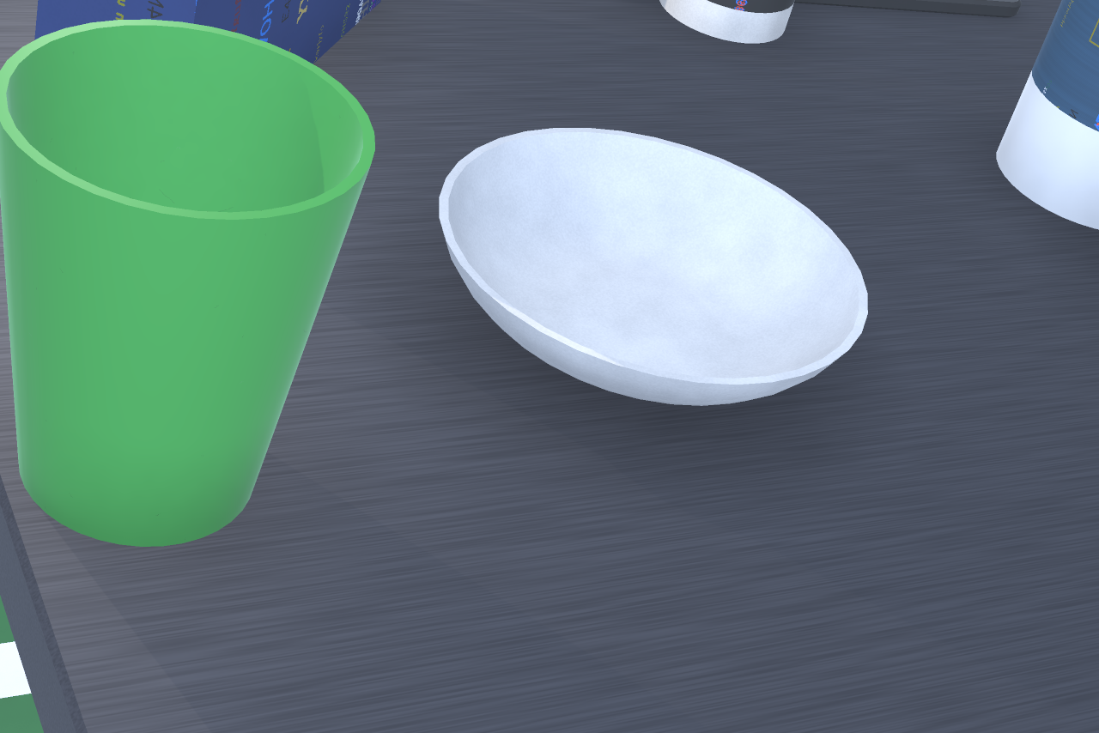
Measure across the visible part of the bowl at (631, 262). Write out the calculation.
Actual size ≈ 14.0 cm
Edge pixels: (440, 199), (857, 338)
Size in the image = √((857 - 440)² + (338 - 199)²) = 440 px
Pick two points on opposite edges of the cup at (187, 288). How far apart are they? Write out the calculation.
Actual size ≈ 13.6 cm
Edge pixels: (187, 23), (187, 542)
Size in the image = 542 - 23 = 519 px
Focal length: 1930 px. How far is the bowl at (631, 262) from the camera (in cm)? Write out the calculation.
Distance = focal length × actual size / size in the image = 1930 × 14.0 / 440 = 61.4 cm
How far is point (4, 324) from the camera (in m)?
0.567
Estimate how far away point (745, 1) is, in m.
0.828
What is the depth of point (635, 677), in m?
0.512
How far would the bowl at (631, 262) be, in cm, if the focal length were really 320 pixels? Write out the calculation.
Distance = focal length × actual size / size in the image = 320 × 14.0 / 440 = 10.2 cm
